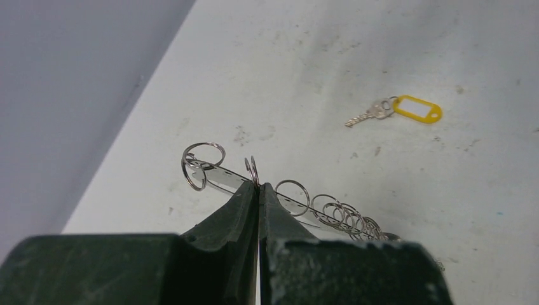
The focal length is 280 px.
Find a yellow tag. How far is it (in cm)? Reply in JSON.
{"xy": [410, 107], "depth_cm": 28.3}
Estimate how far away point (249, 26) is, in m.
0.508
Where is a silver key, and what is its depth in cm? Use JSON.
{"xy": [381, 110], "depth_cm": 30.0}
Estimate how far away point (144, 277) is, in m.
0.030
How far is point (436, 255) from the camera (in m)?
0.221
